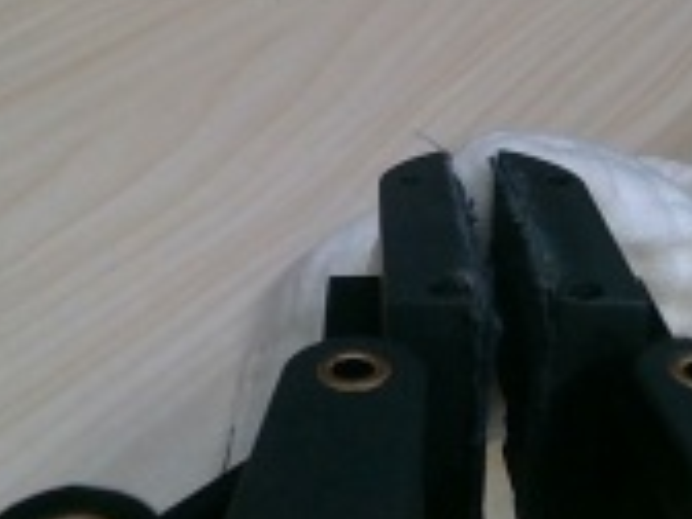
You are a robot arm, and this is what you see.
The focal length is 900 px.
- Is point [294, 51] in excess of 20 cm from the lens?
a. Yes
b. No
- a
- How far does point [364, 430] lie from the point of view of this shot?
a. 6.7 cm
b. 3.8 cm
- a
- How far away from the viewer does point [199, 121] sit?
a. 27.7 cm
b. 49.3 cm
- a
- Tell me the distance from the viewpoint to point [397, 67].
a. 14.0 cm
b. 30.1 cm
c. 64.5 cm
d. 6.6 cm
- b
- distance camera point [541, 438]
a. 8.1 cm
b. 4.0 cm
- a
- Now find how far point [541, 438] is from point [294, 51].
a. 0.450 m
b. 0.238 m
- b
